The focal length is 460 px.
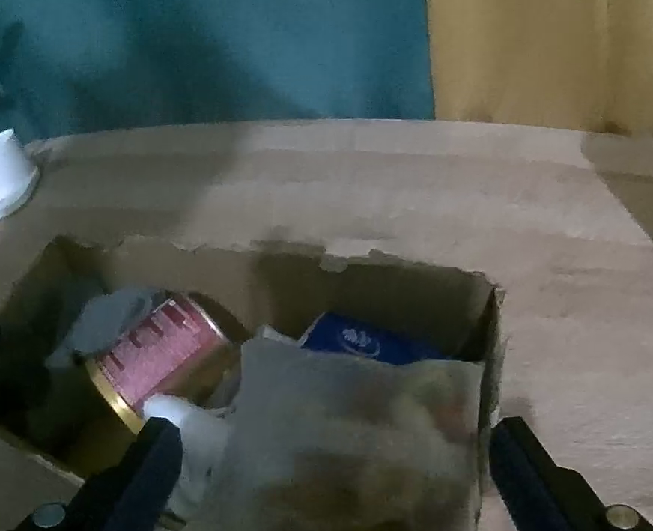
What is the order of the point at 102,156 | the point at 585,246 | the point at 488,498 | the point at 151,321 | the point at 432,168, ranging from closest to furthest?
1. the point at 488,498
2. the point at 151,321
3. the point at 585,246
4. the point at 432,168
5. the point at 102,156

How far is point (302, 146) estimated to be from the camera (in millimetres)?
430

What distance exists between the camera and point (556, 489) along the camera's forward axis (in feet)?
0.250

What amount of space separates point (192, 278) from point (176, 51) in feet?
1.062

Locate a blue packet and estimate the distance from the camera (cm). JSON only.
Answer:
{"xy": [372, 341], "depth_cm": 19.3}

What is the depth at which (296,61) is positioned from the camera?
423 mm

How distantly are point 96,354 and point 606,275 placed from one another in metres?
0.302

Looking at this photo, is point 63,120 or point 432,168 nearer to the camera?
point 432,168

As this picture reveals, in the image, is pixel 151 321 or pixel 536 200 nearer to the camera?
pixel 151 321

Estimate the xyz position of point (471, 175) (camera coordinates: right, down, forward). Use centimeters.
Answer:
(11.5, -7.3, 35.3)

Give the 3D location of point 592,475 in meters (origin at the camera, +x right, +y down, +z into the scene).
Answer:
(0.122, 0.094, 0.169)

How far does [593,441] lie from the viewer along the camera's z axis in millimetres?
181

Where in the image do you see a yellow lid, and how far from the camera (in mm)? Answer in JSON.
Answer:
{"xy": [162, 360], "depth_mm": 193}

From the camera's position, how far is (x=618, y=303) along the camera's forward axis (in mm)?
236

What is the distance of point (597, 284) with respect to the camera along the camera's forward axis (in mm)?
249

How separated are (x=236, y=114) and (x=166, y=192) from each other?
13.7 cm

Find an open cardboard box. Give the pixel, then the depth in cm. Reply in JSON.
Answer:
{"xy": [492, 345], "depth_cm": 16.2}

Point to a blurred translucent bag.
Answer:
(357, 442)

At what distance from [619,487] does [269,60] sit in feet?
1.467

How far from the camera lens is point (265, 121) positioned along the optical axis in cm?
48.3

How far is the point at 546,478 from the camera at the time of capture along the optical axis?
80 millimetres
